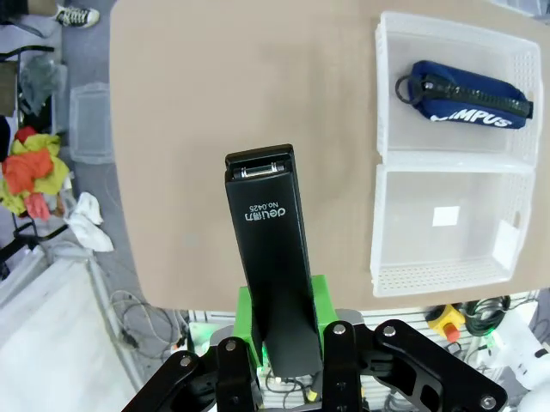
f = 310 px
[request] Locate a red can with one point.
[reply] There isn't a red can in this view.
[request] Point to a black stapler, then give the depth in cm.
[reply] <271, 275>, 12.8 cm
